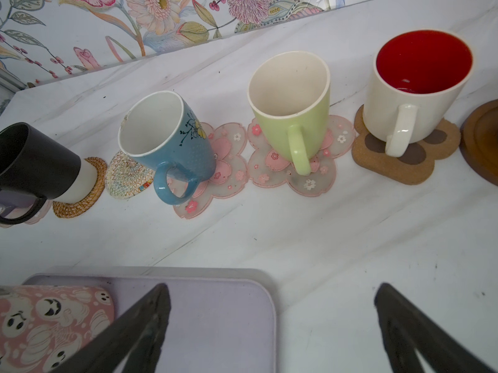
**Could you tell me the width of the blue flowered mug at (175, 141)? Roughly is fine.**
75 mm

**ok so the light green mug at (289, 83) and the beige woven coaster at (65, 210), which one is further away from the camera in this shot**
the beige woven coaster

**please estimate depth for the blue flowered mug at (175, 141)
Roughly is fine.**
221 mm

